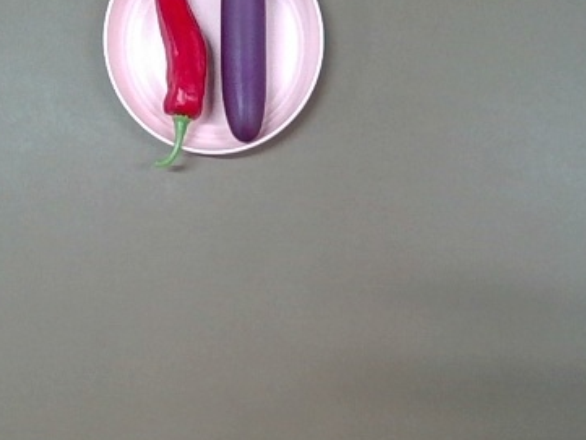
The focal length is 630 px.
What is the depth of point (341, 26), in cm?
58.3
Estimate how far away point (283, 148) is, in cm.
60.0
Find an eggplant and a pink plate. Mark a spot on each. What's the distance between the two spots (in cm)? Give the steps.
Eggplant: at (244, 62), depth ≈ 54.3 cm
Pink plate: at (132, 43), depth ≈ 57.7 cm
Gap in the image plane ≈ 10.9 cm
Depth gap = 57.7 − 54.3 = 3.4 cm
Straight-line distance = √(gap in the image plane² + depth gap²) = √(10.9² + 3.4²) = 11.4 cm
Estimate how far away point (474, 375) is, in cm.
62.9
